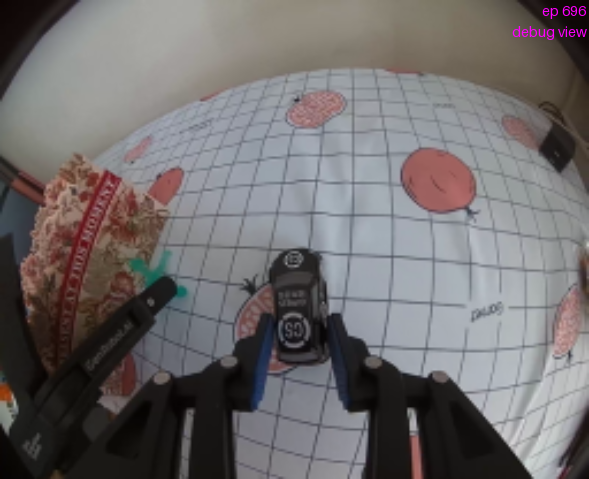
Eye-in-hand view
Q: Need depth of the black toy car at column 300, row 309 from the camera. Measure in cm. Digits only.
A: 11.1
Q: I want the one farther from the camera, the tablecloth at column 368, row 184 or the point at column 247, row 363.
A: tablecloth at column 368, row 184
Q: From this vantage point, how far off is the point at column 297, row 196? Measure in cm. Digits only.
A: 17.3
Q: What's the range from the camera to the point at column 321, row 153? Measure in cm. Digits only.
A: 18.1
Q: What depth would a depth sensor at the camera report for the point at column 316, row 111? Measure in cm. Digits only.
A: 20.0
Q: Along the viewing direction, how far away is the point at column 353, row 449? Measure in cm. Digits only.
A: 10.8
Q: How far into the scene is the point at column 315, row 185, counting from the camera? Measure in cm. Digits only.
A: 17.1
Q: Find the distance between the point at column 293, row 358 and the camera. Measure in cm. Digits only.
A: 10.7
